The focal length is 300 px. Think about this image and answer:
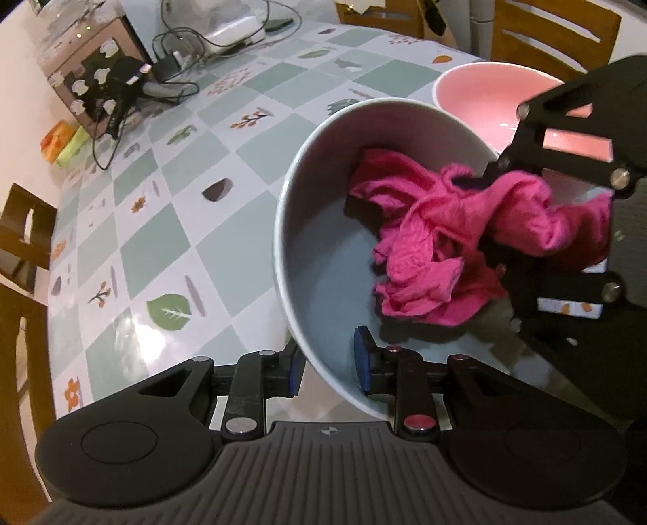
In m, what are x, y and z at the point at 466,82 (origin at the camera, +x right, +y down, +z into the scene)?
(0.126, -0.171, 0.224)

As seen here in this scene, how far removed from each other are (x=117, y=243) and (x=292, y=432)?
0.398 metres

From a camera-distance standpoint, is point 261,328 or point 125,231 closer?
point 261,328

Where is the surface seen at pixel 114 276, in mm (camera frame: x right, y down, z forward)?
(-268, 13, 304)

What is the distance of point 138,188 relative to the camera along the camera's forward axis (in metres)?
0.386

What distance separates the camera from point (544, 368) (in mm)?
162

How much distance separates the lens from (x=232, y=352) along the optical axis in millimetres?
223

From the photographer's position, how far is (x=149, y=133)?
484 millimetres

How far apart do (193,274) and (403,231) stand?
209 millimetres

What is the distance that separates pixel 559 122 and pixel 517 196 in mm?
36

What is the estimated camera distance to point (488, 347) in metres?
0.180

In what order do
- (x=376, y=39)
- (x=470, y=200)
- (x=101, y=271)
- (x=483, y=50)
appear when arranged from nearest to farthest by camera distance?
(x=470, y=200), (x=101, y=271), (x=376, y=39), (x=483, y=50)

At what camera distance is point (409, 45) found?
1.345 feet

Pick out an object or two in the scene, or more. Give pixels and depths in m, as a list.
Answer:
- pink cloth [453, 242]: 0.147 m
- tilted grey bowl [323, 250]: 0.159 m

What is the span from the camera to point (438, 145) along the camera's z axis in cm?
15.2

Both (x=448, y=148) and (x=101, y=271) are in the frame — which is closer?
(x=448, y=148)

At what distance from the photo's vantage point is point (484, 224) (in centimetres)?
11.9

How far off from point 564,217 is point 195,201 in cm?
34.8
